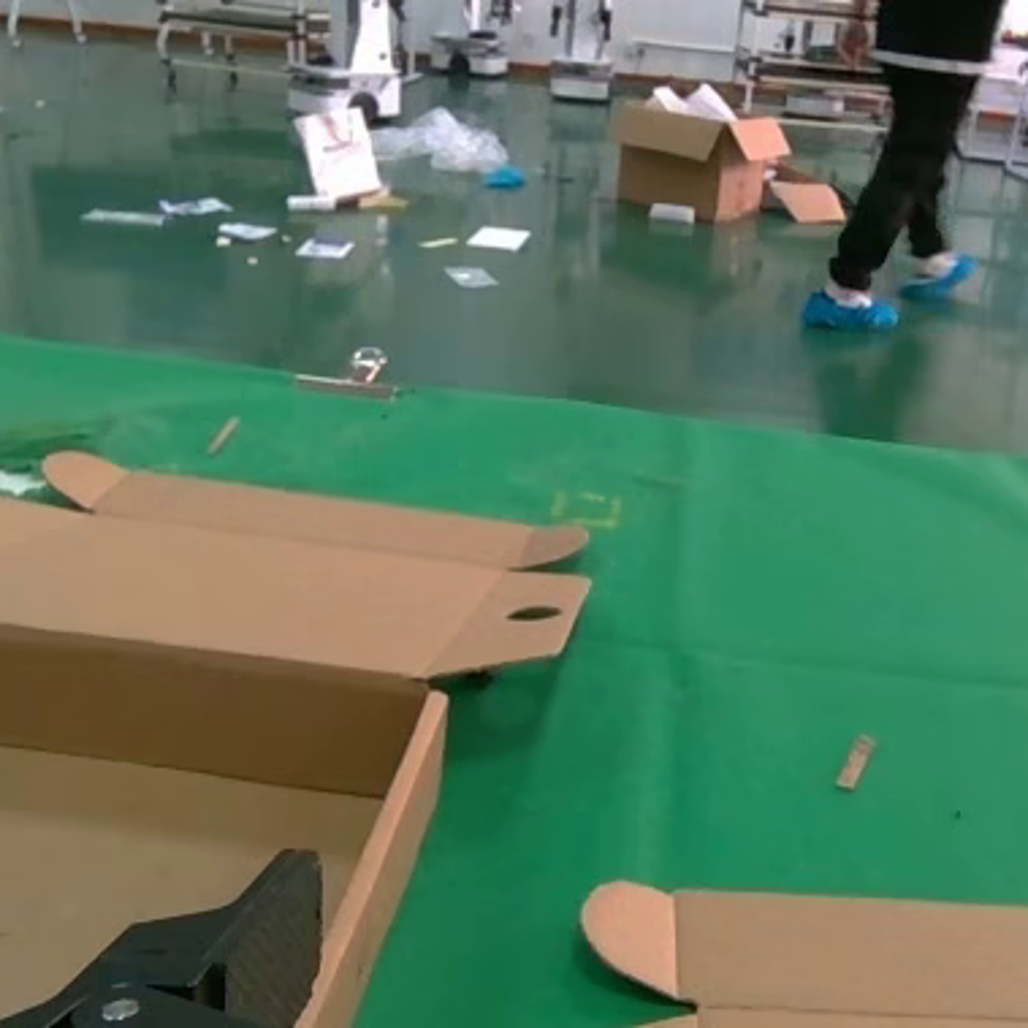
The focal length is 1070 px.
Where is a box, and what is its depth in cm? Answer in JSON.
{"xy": [701, 164], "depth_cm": 411.8}
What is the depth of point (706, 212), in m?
4.172
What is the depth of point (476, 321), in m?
3.062
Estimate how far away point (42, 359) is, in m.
0.737
